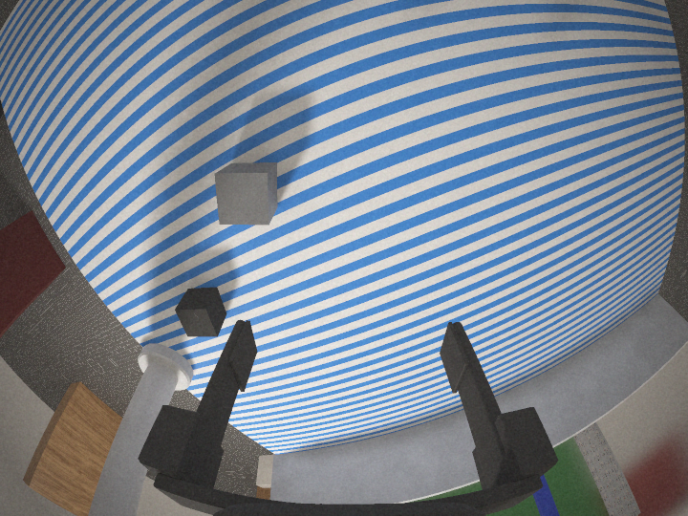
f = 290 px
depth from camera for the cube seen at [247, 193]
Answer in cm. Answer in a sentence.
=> In this image, the depth of the cube seen at [247, 193] is roughly 20.3 cm.
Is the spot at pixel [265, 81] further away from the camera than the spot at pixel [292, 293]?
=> no
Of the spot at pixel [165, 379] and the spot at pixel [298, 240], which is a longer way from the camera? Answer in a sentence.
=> From the camera's viewpoint, the farther of the spot at pixel [165, 379] and the spot at pixel [298, 240] is the spot at pixel [165, 379].
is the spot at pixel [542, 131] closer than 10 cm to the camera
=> no
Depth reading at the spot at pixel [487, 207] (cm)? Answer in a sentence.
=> The scene depth at the spot at pixel [487, 207] is 26.2 cm.
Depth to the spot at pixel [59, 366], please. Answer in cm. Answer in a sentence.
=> The spot at pixel [59, 366] sits 140.8 cm from the camera.
